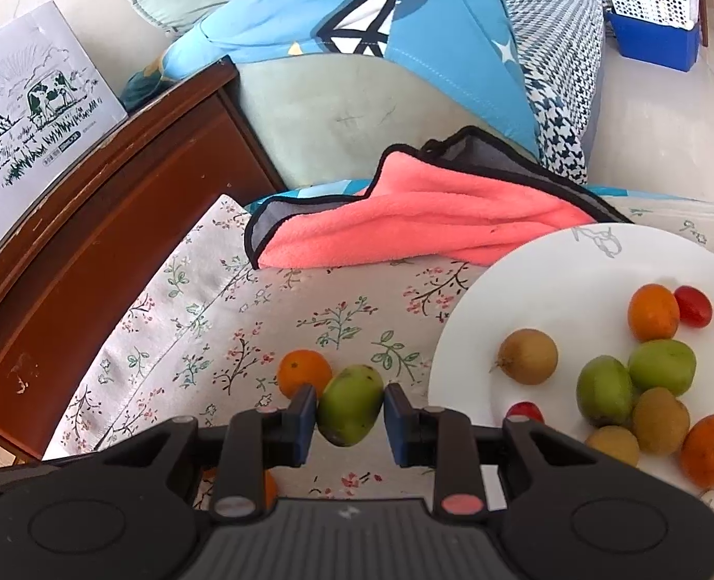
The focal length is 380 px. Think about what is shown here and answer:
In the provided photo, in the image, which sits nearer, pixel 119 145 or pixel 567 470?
pixel 567 470

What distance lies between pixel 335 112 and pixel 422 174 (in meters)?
0.14

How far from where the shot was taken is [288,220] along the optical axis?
0.985 feet

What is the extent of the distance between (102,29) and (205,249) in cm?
59.0

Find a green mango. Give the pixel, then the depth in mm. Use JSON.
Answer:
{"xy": [349, 405], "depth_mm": 119}

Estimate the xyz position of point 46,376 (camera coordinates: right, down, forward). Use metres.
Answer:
(-0.298, 0.080, 0.277)

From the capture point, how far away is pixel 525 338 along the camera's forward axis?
6.61 inches

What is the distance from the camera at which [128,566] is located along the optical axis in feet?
0.12

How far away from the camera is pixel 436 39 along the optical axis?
0.812ft

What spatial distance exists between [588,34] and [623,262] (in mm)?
867

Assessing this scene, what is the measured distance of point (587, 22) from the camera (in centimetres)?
66.0

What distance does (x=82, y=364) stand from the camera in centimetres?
30.6

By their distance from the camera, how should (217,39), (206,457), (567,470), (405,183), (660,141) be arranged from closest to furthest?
(567,470) → (206,457) → (405,183) → (217,39) → (660,141)

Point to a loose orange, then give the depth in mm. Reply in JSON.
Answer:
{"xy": [304, 371], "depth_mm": 220}

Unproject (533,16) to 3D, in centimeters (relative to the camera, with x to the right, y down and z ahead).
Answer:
(33.3, -51.5, 53.5)

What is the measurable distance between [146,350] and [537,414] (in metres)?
0.33

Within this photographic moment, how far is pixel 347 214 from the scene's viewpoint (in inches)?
11.37

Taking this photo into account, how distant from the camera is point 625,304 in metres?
0.18

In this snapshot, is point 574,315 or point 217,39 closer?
point 574,315
